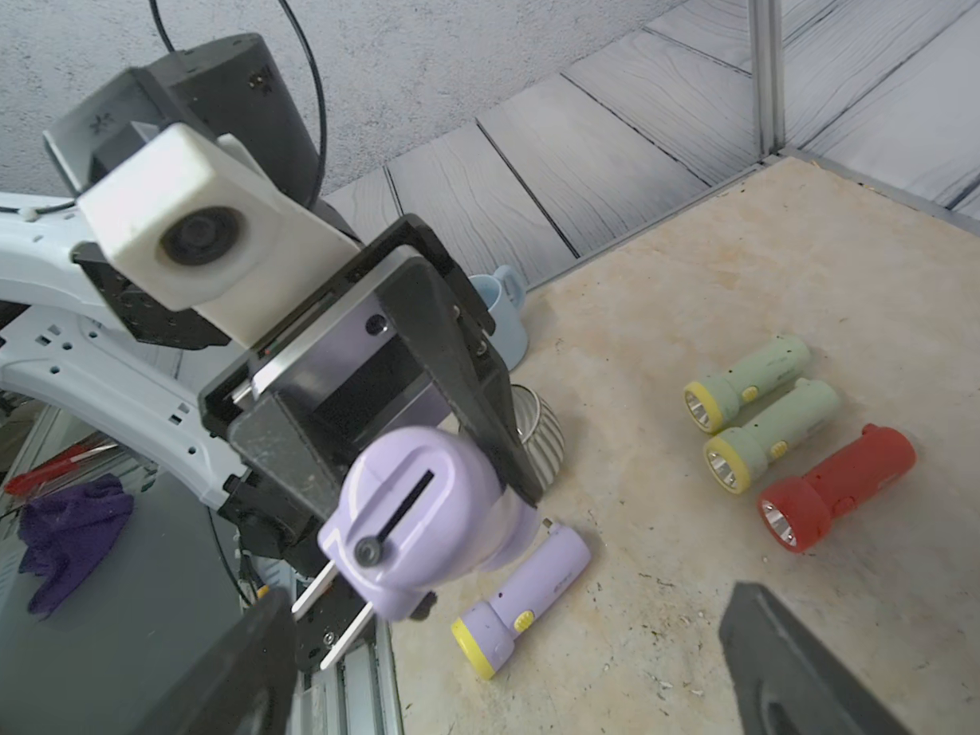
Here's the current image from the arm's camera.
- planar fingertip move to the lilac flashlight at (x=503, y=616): Left 1 in, then down 12 in.
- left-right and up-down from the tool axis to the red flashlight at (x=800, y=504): Right 8 in, then down 8 in.
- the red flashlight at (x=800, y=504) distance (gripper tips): 15 in.
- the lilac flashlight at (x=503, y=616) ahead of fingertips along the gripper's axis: 8 in.
